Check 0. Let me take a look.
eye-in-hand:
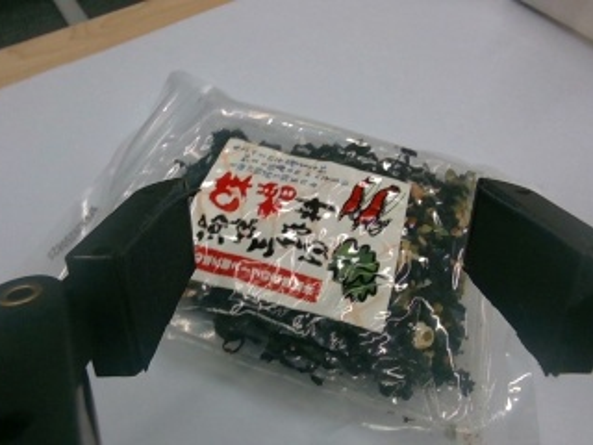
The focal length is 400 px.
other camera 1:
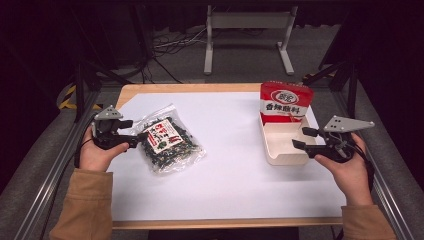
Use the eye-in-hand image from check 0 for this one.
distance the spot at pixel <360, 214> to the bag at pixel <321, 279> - 4.8 centimetres
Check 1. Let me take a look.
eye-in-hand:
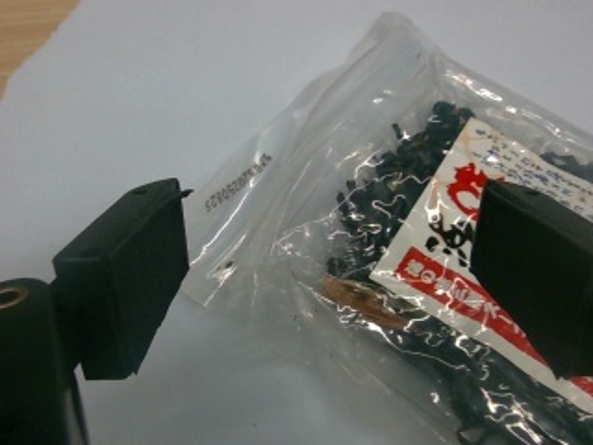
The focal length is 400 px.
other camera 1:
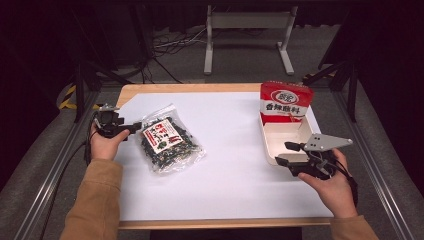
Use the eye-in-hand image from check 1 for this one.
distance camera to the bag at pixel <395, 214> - 15.2 centimetres
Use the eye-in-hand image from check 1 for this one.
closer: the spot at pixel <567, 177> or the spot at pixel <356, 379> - the spot at pixel <356, 379>
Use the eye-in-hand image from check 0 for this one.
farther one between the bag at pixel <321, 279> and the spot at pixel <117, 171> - the spot at pixel <117, 171>
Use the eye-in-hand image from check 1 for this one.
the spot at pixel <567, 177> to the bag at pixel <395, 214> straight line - 8.6 centimetres
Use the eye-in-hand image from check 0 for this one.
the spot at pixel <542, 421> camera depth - 20.1 centimetres
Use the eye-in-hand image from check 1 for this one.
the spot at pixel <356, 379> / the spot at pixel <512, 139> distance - 13.2 centimetres
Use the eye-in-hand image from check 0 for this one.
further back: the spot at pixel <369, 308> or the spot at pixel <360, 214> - the spot at pixel <360, 214>
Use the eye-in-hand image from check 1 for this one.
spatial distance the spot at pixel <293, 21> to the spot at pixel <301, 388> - 19.4 centimetres
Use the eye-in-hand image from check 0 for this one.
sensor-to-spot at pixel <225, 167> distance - 25.1 centimetres
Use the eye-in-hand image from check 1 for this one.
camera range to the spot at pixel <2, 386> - 5.2 centimetres
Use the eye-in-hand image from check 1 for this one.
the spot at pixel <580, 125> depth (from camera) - 22.0 centimetres
